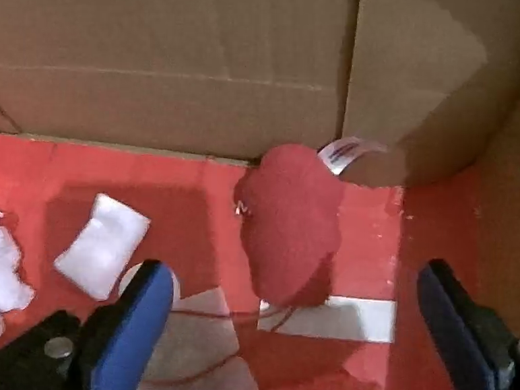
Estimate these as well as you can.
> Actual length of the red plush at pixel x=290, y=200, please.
74mm
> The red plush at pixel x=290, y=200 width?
44mm
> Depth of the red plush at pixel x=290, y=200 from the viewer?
180mm
